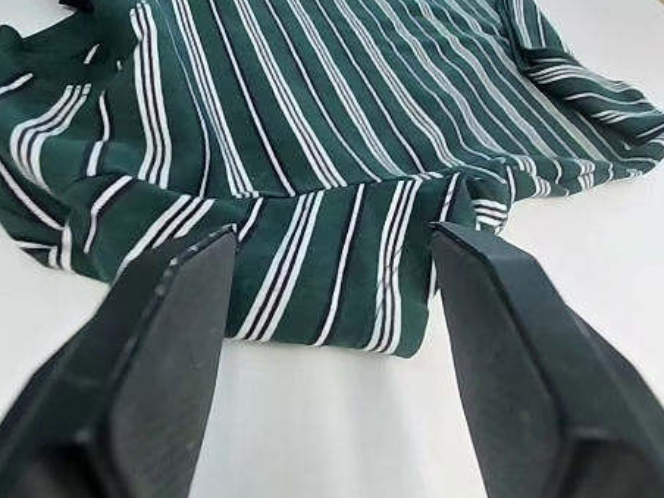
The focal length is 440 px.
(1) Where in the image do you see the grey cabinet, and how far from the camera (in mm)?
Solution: Not found.
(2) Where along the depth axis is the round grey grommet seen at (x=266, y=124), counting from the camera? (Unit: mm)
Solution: Not visible.
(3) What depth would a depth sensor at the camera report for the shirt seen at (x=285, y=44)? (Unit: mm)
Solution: 252 mm.
